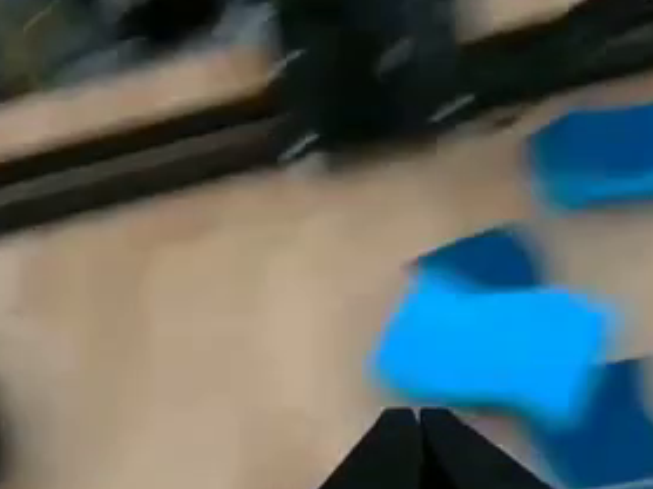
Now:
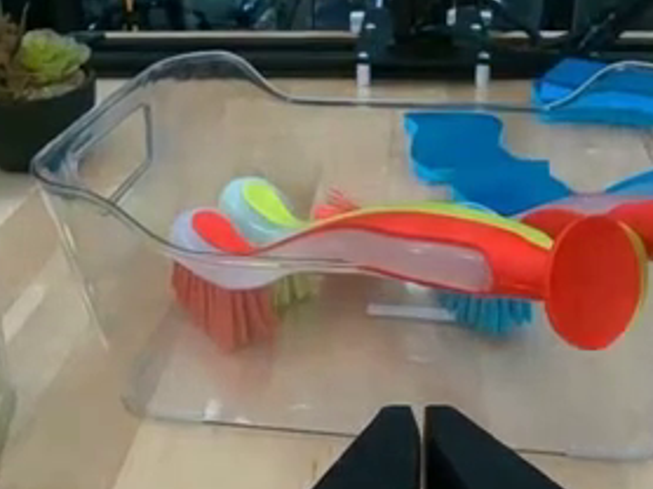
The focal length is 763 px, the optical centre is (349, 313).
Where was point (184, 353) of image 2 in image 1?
out of view
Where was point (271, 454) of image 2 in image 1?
out of view
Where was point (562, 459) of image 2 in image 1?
out of view
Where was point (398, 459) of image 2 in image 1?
on the gripper
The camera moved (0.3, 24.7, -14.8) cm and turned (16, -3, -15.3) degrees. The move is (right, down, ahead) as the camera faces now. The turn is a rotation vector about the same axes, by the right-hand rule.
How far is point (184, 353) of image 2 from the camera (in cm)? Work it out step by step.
Same point in image 1: out of view, so can't triangulate
Depth by eye ≈ 30.1 cm
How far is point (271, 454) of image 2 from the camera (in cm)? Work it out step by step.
Same point in image 1: out of view, so can't triangulate
Depth by eye ≈ 29.2 cm
